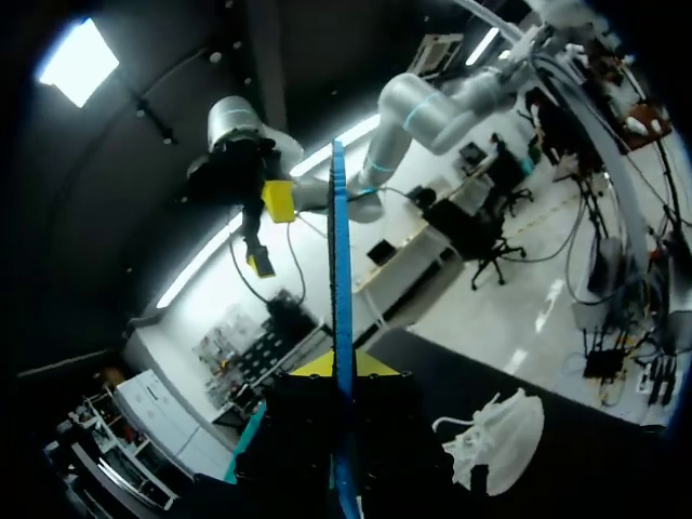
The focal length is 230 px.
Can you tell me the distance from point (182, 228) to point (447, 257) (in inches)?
162.03

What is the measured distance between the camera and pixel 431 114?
13.09 inches

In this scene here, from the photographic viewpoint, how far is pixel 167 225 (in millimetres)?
2455

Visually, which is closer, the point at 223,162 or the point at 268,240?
the point at 223,162

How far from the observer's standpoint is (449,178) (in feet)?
11.42

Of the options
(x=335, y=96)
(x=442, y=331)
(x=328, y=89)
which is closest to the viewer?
(x=442, y=331)

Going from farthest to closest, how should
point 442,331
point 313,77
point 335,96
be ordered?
1. point 335,96
2. point 313,77
3. point 442,331

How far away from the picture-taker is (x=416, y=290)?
3.32m

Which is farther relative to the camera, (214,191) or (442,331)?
(442,331)

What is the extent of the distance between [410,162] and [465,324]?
2791 millimetres

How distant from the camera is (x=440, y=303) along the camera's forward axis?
2429 millimetres

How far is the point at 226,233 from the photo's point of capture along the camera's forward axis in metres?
2.73

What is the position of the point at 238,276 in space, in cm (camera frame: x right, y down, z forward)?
(-157.7, 15.9, 307.0)

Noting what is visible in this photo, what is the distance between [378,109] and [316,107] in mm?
3426

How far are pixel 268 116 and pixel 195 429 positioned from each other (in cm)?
418.3

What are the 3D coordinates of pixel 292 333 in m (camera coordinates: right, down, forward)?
(-0.673, 0.848, 2.700)

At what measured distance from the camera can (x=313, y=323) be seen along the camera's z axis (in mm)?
2743

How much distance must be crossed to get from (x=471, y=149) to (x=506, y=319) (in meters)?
3.55

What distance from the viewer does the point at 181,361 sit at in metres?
2.76

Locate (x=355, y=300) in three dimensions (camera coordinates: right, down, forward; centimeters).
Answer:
(11.8, 48.0, 314.0)

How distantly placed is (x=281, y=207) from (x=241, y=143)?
0.484 ft

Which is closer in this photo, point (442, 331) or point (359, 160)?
point (442, 331)

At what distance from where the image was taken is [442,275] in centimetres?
303.8
